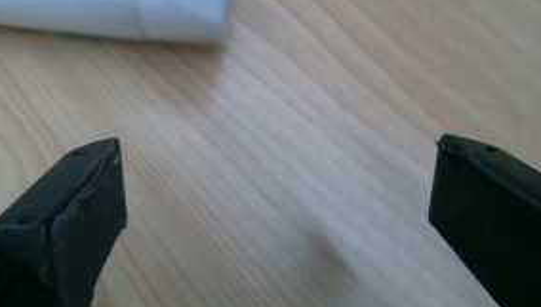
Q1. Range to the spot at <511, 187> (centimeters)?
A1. 7.5

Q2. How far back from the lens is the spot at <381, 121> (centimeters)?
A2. 15.3

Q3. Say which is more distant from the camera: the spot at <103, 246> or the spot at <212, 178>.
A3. spot at <212, 178>

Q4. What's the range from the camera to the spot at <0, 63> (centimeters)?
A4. 13.1

